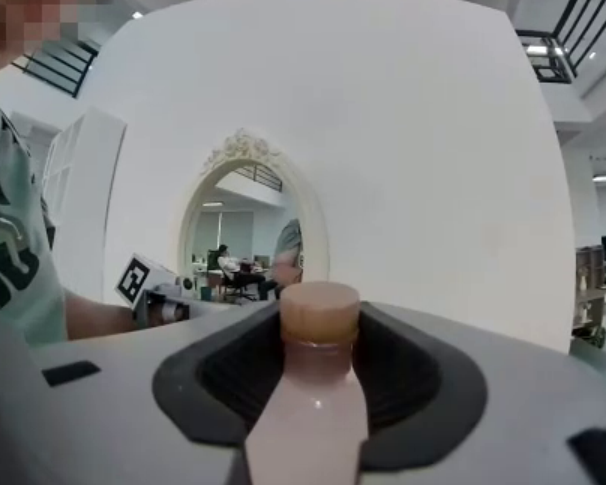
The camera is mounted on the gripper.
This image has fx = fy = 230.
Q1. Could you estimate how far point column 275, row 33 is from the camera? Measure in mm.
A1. 659

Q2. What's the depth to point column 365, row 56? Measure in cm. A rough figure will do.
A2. 53

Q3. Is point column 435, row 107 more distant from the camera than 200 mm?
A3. Yes.

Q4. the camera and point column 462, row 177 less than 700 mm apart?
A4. Yes.

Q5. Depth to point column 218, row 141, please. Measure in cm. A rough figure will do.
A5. 73

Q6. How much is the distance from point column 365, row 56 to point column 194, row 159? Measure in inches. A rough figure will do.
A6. 28

